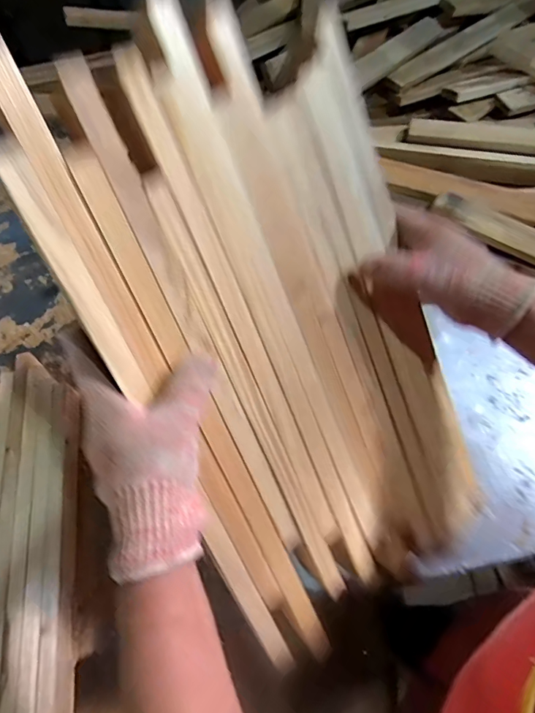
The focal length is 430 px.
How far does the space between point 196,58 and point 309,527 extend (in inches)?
15.78

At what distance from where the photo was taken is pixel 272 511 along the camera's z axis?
39.8 centimetres

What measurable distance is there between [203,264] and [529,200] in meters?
0.692

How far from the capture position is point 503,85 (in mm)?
890

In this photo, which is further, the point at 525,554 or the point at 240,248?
the point at 525,554

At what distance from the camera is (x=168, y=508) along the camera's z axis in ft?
0.914

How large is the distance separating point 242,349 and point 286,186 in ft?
0.443

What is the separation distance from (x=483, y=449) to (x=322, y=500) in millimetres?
315

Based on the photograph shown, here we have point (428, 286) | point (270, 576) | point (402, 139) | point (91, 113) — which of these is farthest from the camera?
point (402, 139)

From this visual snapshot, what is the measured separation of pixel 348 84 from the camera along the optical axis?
347 millimetres

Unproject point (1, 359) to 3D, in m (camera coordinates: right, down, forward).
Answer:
(-0.428, 0.003, 0.683)

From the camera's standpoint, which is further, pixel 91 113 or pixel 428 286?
pixel 428 286

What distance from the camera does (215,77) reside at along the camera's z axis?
1.004ft

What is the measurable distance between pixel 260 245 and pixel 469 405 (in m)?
0.459

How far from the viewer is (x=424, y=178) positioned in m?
0.767

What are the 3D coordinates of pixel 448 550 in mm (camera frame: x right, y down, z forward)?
(209, 224, 529)

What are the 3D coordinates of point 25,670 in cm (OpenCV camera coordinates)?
(-25.4, 32.8, 46.9)

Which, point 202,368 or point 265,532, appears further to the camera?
point 265,532

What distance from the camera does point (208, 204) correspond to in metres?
0.309

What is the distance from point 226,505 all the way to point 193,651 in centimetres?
11.6

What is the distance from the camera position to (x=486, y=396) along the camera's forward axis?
2.160 ft

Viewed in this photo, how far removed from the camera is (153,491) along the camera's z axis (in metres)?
0.276

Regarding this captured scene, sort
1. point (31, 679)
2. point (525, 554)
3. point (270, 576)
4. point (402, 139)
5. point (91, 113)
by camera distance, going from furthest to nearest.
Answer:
point (402, 139), point (525, 554), point (31, 679), point (270, 576), point (91, 113)
